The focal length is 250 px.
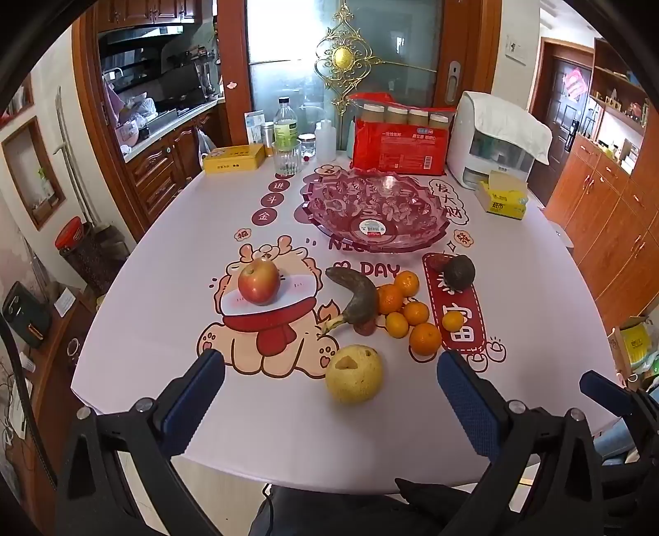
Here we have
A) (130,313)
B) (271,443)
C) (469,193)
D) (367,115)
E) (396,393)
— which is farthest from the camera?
(469,193)

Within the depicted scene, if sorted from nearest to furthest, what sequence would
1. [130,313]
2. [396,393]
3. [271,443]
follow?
[271,443]
[396,393]
[130,313]

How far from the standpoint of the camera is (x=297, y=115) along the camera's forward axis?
680 millimetres

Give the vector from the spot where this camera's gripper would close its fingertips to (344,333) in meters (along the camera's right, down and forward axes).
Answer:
(0.025, 0.042, 0.226)

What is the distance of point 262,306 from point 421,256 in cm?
30.3

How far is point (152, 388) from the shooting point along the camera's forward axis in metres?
0.284

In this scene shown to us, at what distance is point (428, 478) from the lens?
22.2 cm

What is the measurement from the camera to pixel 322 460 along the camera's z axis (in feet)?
0.803

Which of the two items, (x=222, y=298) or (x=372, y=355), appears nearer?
(x=372, y=355)

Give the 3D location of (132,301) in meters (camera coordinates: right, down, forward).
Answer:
(-0.375, 0.041, 0.381)

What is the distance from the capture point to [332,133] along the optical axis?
0.656m

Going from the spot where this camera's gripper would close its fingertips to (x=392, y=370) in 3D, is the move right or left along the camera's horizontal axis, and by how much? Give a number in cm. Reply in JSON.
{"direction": "right", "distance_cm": 8.8}

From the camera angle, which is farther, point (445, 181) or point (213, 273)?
point (445, 181)

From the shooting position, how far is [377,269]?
0.438 metres

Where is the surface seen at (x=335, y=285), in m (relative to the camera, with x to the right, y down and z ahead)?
(0.012, 0.010, 0.412)

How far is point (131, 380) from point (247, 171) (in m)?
0.628

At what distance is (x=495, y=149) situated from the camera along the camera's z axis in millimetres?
531

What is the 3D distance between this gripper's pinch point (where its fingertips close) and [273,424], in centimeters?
21.2

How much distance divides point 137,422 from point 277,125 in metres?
0.787

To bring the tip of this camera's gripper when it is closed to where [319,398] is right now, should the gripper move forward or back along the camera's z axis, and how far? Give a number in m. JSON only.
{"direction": "forward", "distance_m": 0.166}

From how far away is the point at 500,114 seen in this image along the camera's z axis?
1.462 feet

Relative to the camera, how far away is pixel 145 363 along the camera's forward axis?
0.308 m

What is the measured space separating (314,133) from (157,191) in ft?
3.909

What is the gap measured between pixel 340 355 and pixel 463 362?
0.693 ft

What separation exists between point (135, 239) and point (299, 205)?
1.223 metres

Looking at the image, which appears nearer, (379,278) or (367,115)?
(379,278)

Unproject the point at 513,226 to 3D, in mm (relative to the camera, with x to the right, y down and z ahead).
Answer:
(507, -145, 545)
